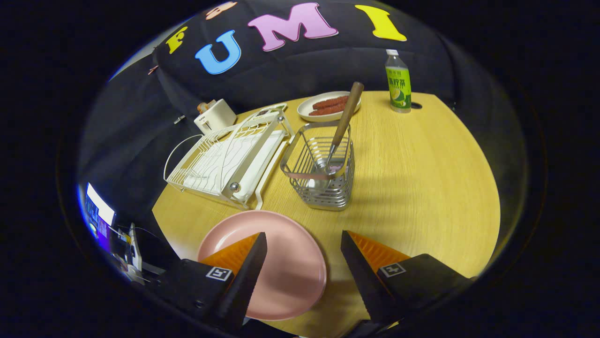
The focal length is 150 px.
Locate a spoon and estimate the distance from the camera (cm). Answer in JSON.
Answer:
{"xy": [343, 123], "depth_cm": 17.9}

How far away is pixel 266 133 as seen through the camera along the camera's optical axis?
28.3 centimetres

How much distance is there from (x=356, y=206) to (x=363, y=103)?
38.1 centimetres

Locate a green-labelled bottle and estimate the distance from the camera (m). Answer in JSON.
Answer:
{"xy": [398, 82], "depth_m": 0.244}

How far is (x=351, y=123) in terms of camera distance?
34.8 centimetres

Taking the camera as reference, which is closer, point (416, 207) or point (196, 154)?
point (416, 207)

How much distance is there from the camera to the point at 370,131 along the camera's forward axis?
307 mm

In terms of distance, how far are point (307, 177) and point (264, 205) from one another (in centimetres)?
14.3

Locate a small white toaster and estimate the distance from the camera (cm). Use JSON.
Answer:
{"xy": [214, 116], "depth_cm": 52.2}

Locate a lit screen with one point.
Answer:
(98, 213)

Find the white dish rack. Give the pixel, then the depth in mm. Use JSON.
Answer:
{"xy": [229, 162], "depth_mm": 424}

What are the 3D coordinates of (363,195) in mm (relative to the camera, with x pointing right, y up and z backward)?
(89, -34, -216)

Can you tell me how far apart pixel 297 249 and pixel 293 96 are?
720 mm

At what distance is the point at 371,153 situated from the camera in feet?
0.867

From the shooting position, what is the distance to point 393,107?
1.063 feet

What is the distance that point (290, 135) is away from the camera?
1.267 ft

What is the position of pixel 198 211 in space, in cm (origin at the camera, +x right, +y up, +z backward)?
(-28.3, -11.2, -33.3)

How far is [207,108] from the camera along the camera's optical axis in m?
0.541

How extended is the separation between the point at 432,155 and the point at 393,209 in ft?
0.499

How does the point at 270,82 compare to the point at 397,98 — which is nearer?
the point at 397,98

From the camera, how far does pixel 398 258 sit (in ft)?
0.253

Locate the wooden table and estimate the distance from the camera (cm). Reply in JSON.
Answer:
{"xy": [422, 188], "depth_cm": 18.2}
